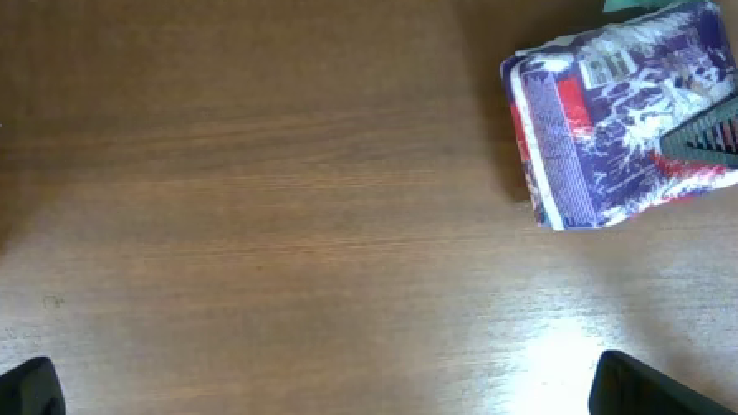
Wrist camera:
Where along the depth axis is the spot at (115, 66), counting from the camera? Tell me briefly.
344 millimeters.
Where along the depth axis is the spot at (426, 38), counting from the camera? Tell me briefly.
374 millimeters.
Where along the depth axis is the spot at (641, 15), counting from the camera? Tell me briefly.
395 millimeters.
